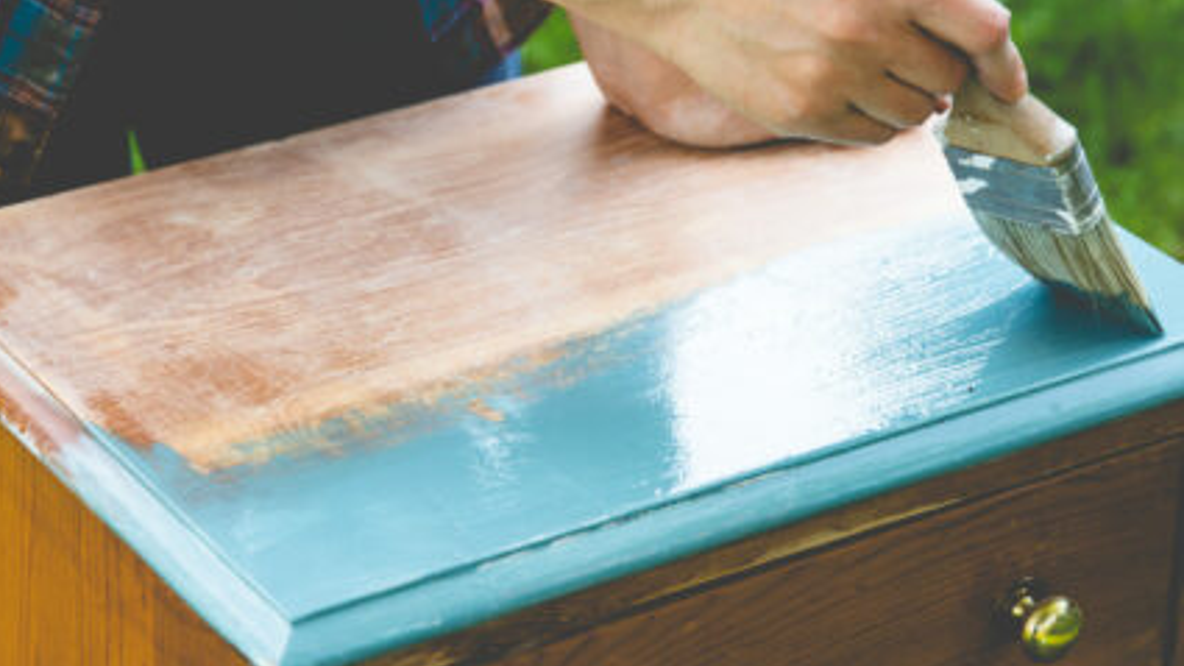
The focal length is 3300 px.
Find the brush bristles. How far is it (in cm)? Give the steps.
Location: (1076, 263)
Endpoints: (968, 202), (1160, 321)
Size in the image = sqrt((1160 - 968)**2 + (321 - 202)**2) = 226 px
True size ~ 8.3 cm
Distance = focal length * true size / size in the image = 3300 * 8.3 / 226 = 121.2 cm
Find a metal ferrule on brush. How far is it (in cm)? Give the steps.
Location: (1029, 190)
Endpoints: (948, 163), (1104, 207)
Size in the image = sqrt((1104 - 948)**2 + (207 - 163)**2) = 162 px
True size ~ 5.9 cm
Distance = focal length * true size / size in the image = 3300 * 5.9 / 162 = 120.2 cm
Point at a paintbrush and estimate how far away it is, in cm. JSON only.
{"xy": [1018, 137], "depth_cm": 118.4}
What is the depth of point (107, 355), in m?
1.194
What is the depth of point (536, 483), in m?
1.130
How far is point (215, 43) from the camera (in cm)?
138.3
